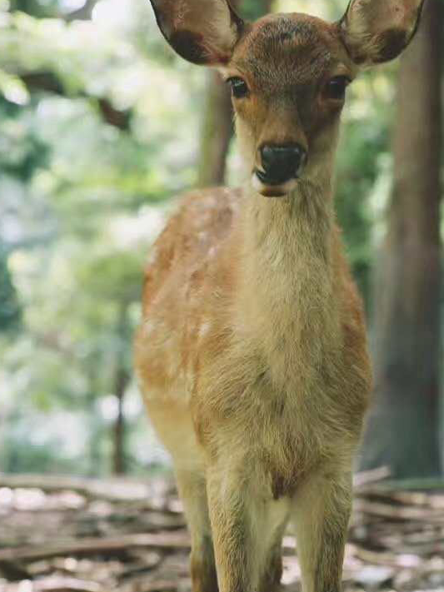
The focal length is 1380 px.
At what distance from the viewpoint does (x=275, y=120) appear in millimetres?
3759

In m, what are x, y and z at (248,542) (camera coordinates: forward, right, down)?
(4.02, 0.08, 0.72)

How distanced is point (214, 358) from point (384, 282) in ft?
26.8

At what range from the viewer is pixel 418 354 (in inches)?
473

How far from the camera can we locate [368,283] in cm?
1937

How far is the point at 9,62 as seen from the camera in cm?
1502

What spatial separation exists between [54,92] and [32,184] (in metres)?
4.31

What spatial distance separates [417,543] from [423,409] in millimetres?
3547

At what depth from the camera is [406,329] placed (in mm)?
12010

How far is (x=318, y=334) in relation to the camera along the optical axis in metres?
3.99

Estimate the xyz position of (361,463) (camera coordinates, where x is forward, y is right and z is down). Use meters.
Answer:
(11.93, 1.21, 1.45)

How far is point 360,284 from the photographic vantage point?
19.4 m

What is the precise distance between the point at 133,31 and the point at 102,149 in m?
4.95

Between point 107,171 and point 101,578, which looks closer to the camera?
point 101,578

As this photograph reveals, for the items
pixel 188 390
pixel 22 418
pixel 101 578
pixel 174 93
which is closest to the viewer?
pixel 188 390

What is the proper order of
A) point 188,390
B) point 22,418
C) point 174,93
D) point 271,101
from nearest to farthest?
point 271,101
point 188,390
point 174,93
point 22,418

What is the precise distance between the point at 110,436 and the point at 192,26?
25.5 meters

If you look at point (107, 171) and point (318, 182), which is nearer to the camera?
point (318, 182)

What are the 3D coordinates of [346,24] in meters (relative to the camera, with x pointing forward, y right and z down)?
(4.14, 0.37, -0.81)

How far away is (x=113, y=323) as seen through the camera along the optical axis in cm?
2378

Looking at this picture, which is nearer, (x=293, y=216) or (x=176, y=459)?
(x=293, y=216)

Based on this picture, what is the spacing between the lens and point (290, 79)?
3.84 meters

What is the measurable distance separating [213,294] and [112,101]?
551 inches
